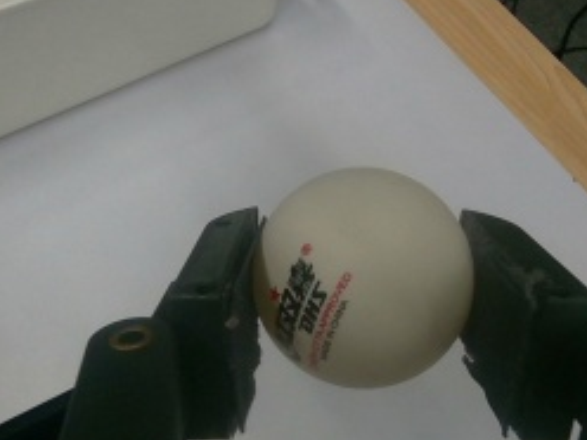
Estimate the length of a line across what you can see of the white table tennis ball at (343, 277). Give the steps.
Actual span ~ 3.8 cm
Edge pixels: (254, 277), (472, 277)
Span in the image = 472 - 254 = 218 px
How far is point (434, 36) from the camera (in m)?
0.399
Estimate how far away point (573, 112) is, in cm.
41.7
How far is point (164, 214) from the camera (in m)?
0.308
